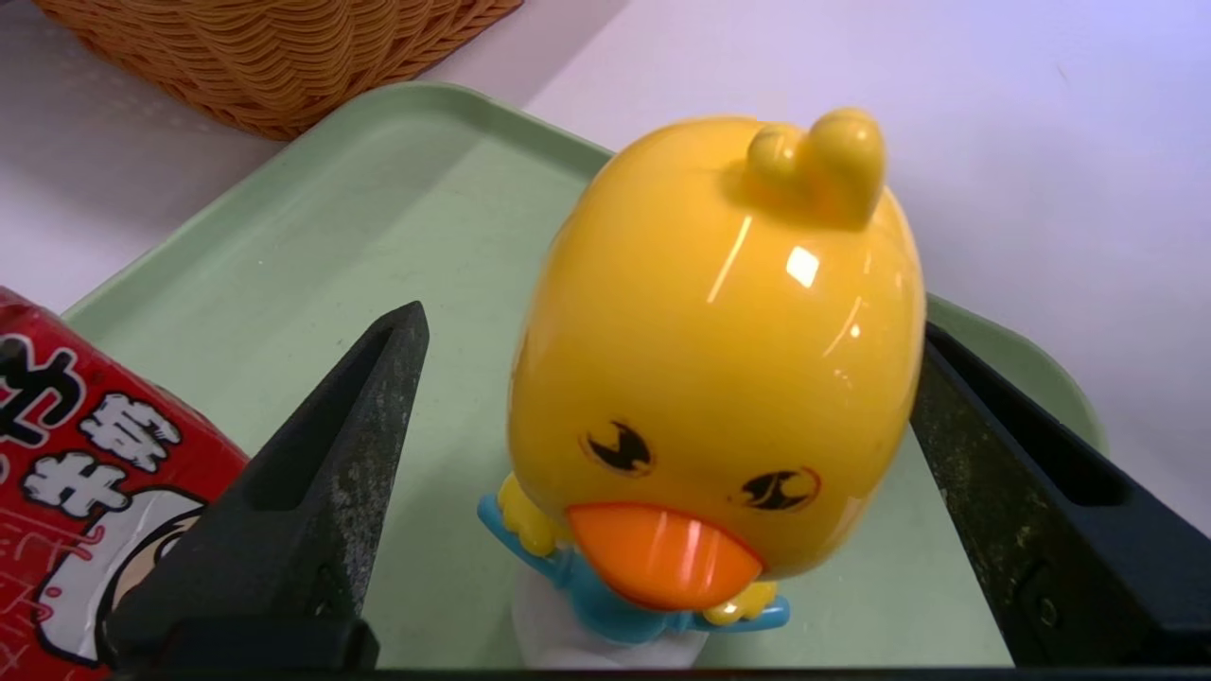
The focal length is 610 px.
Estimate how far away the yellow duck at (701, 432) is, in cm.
6.1
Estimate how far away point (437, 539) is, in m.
0.152
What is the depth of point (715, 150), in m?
0.061
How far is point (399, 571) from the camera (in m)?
0.147
